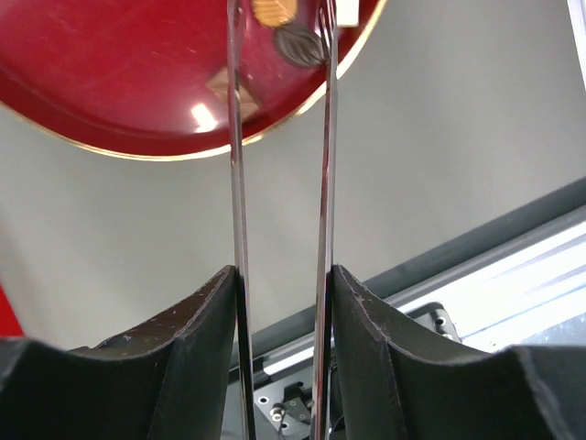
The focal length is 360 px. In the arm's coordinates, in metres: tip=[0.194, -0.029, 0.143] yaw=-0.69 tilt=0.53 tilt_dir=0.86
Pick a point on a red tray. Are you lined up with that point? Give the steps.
Red tray: pixel (111, 73)
Where the gripper would land: (283, 191)
Offset right in the image ≈ -0.114 m
Offset up in the image ≈ 0.082 m
Image right, in the arm's axes = (cos(yaw), sin(yaw)) = (cos(-0.69), sin(-0.69)) = (0.771, -0.637)
Image up, in the arm's axes = (-sin(yaw), cos(yaw)) = (0.637, 0.771)
Move = offset right × image right + offset up × image up = -0.114 × (0.771, -0.637) + 0.082 × (0.637, 0.771) = (-0.036, 0.136) m
Target = tip + move = (0.194, -0.029) + (-0.036, 0.136) = (0.158, 0.107) m
Distance to move = √((-0.036)² + 0.136²) = 0.141 m
Lined up (within 0.02 m)? 0.141 ≥ 0.02, so no
